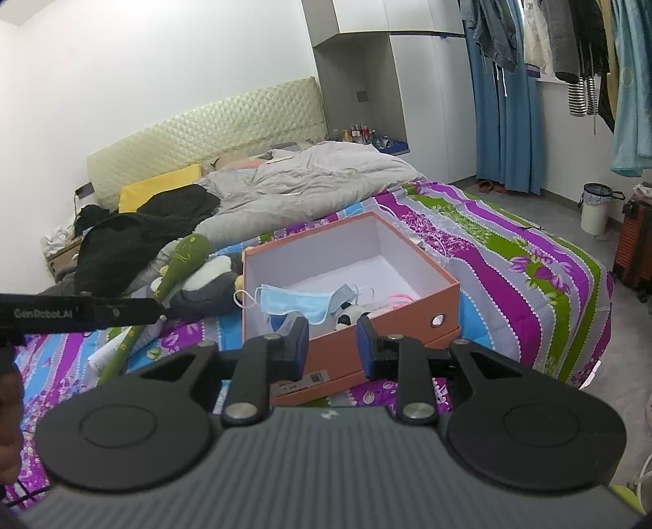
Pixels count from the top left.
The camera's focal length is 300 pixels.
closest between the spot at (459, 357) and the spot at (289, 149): spot at (459, 357)
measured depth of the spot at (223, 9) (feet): 5.3
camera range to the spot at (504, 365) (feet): 0.2
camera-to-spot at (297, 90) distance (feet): 6.6
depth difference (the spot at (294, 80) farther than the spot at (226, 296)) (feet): 4.5
